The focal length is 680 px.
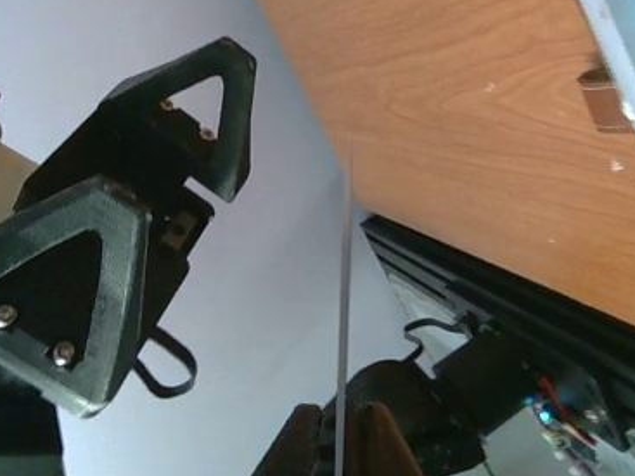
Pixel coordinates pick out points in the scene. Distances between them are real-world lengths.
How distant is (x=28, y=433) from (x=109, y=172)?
5.32 inches

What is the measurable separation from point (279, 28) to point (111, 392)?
0.470 metres

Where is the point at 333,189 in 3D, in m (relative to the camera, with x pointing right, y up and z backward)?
(0.018, 0.055, -0.761)

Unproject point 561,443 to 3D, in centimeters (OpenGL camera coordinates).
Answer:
(18.7, -15.7, -52.0)

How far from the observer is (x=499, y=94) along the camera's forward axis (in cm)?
33.1

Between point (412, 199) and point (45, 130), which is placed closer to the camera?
point (412, 199)

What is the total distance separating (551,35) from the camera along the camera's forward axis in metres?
0.266

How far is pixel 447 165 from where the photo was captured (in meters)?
0.444

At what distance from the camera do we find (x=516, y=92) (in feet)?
1.032

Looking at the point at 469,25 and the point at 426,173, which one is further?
the point at 426,173

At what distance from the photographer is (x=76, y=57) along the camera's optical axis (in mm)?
662

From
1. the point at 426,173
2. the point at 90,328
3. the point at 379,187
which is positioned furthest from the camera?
the point at 379,187

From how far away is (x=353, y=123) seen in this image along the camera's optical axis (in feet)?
1.915

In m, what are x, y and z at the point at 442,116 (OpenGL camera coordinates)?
(0.076, 0.074, -0.409)

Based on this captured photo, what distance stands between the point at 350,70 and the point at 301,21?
7.5cm

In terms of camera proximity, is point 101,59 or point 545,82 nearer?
point 545,82

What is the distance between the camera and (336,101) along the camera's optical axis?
1.934 ft

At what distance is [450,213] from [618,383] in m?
0.162

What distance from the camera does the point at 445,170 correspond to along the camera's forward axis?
45.3cm

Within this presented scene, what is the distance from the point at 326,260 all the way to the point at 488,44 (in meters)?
0.485

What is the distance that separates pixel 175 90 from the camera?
0.805ft

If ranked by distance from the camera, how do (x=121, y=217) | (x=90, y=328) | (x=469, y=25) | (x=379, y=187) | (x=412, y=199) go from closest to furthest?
(x=121, y=217)
(x=90, y=328)
(x=469, y=25)
(x=412, y=199)
(x=379, y=187)

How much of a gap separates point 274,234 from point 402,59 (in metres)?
0.370
